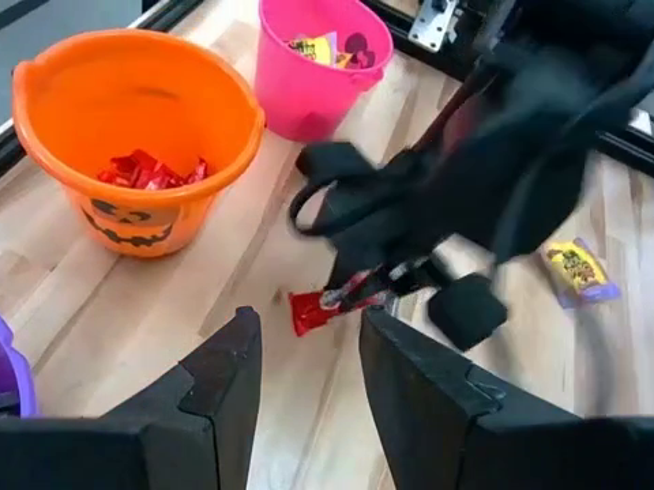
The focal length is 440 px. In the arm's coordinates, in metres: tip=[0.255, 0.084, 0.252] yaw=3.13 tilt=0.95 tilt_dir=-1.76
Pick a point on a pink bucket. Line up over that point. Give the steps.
Pink bucket: pixel (309, 93)
Where the gripper would land: (204, 465)
Offset right in the picture ≈ 0.070 m
Offset up in the picture ≈ 0.334 m
Picture right, in the arm's axes = (cos(yaw), sin(yaw)) = (cos(3.13), sin(3.13)) = (-1.000, 0.012)
Picture up, in the arm's axes = (-sin(yaw), cos(yaw)) = (-0.012, -1.000)
Move = offset right × picture right + offset up × picture up = 0.070 × (-1.000, 0.012) + 0.334 × (-0.012, -1.000) = (-0.074, -0.333) m
Target = tip + move = (0.255, 0.084) + (-0.074, -0.333) = (0.181, -0.249) m
Distance to move = √((-0.074)² + (-0.333)²) = 0.341 m
Lined up before moving (within 0.02 m)? 0.341 ≥ 0.02, so no
